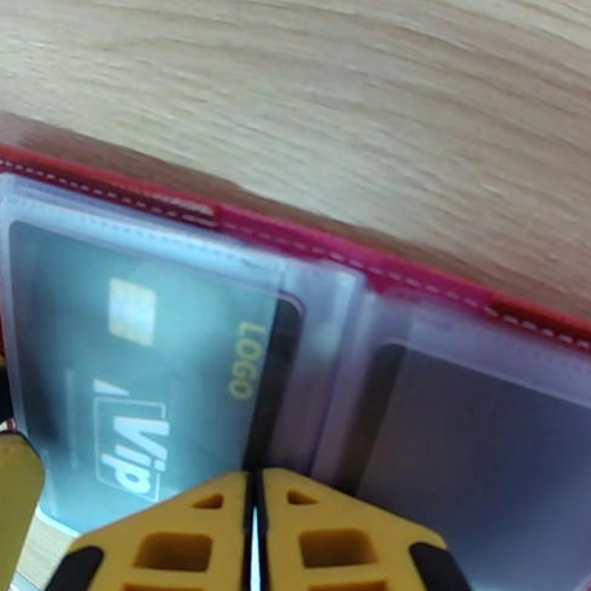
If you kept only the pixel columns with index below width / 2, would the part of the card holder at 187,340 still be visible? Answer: Yes.
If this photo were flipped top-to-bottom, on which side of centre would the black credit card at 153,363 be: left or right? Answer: Left.
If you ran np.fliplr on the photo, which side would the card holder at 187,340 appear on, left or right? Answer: Right.
